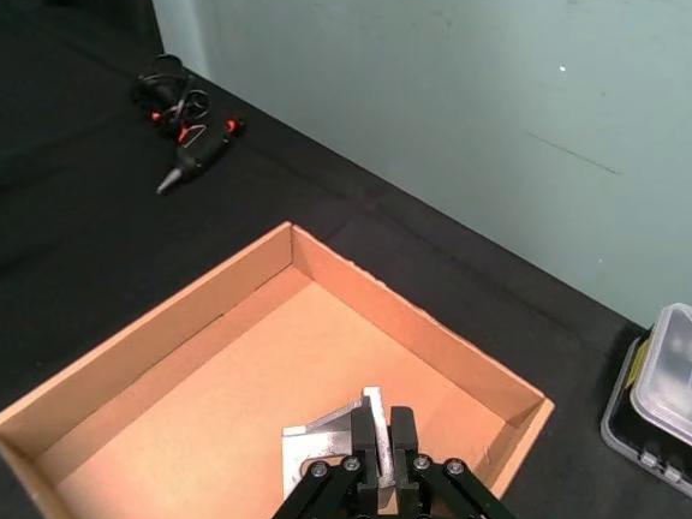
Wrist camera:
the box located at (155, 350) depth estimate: 284 mm
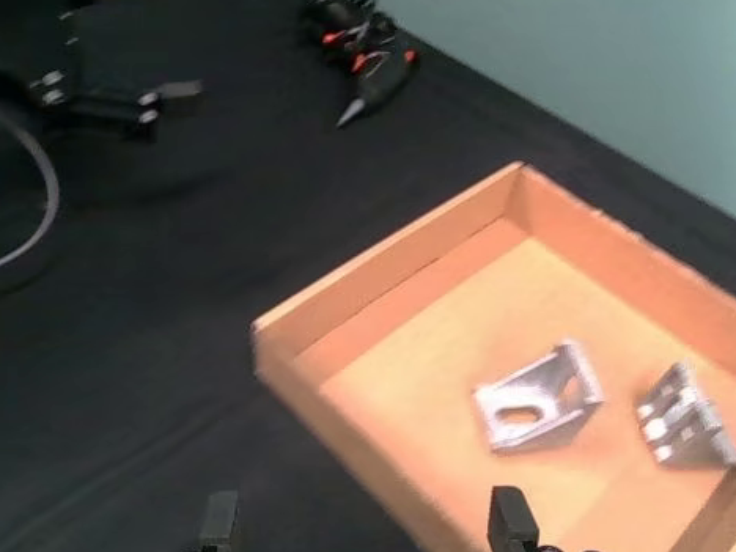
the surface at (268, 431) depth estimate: 287 mm
